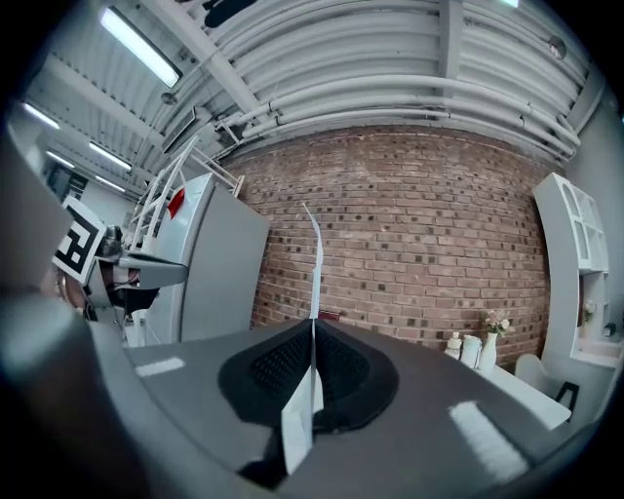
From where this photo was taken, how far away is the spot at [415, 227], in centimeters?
75.8 centimeters
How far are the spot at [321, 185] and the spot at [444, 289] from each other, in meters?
1.044 meters
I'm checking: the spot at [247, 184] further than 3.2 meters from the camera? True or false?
false
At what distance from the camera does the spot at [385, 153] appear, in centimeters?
94.6 centimeters
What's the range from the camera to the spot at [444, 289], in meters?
0.623 meters
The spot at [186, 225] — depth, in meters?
0.513 meters
